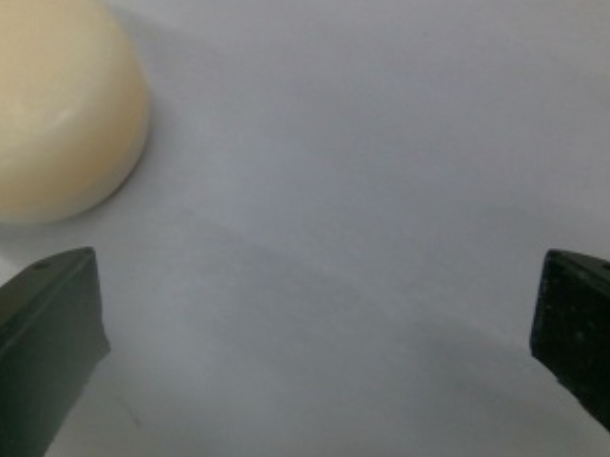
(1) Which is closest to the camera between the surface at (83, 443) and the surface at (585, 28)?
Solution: the surface at (83, 443)
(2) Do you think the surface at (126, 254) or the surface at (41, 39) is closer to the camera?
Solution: the surface at (41, 39)
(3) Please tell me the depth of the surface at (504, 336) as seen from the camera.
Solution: 0.131 meters
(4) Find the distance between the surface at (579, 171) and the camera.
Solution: 0.147 meters
